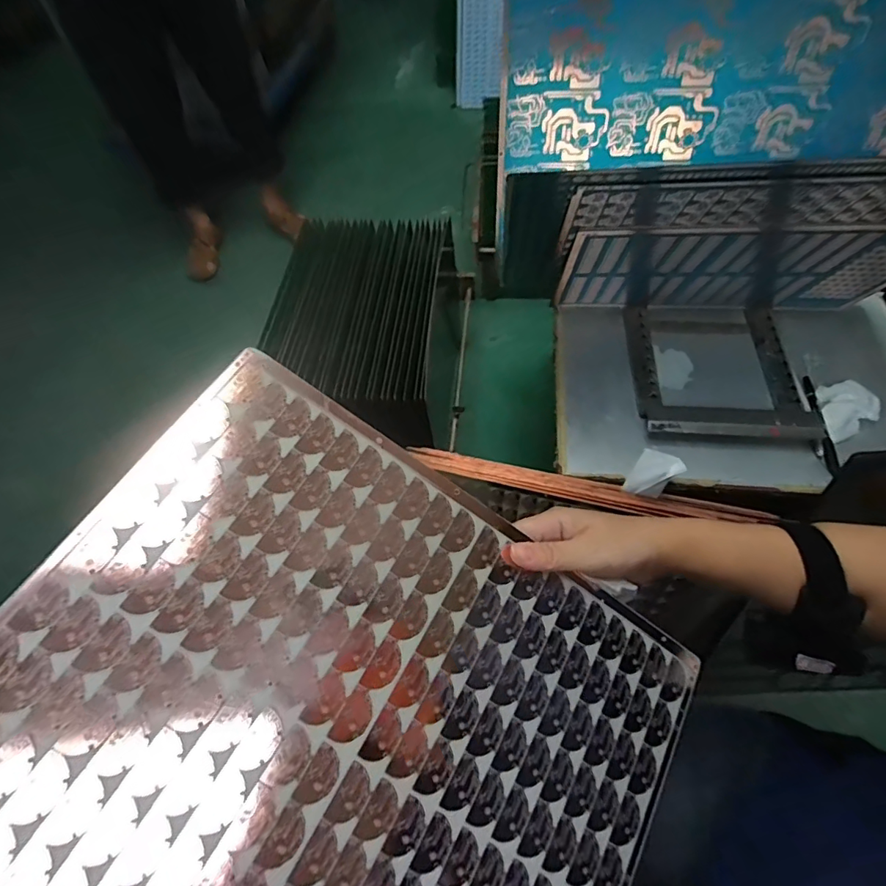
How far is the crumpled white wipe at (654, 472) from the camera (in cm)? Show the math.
Opposite edges: (669, 453), (642, 495)
Physical size ≈ 5.6 cm
Size in pixels = √((669 - 642)² + (495 - 453)²) = 50 px
Focal length ≈ 480 px
Depth = focal length × physical size / size in pixels = 480 × 5.6 / 50 = 53.8 cm
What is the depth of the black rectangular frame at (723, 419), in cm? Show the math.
Opposite edges: (638, 412), (818, 415)
Physical size ≈ 23.6 cm
Size in pixels = √((818 - 638)² + (415 - 412)²) = 180 px
Depth = focal length × physical size / size in pixels = 480 × 23.6 / 180 = 62.9 cm
